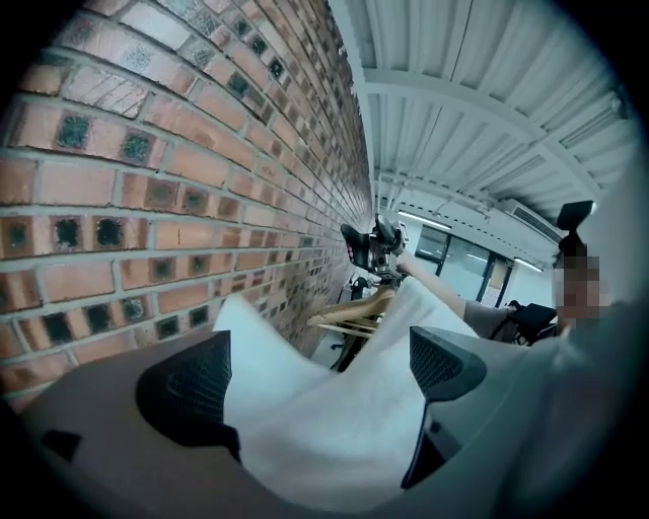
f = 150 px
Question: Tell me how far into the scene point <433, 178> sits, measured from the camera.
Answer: 1977mm.

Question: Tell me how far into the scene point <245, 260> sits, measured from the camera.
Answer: 380mm.

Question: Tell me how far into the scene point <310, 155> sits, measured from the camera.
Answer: 493mm.

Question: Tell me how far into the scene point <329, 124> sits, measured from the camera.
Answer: 515mm.

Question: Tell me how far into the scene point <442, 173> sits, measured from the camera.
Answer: 1740mm.

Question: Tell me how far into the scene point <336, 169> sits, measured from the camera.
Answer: 750mm.

